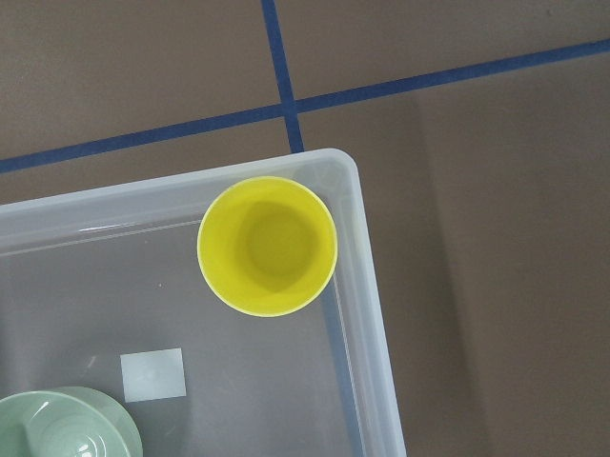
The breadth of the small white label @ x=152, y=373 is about 1.8 inches.
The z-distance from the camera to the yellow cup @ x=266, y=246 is 12.0 inches.
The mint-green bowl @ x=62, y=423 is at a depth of 12.5 inches.
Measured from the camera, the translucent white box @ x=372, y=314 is 11.5 inches away.
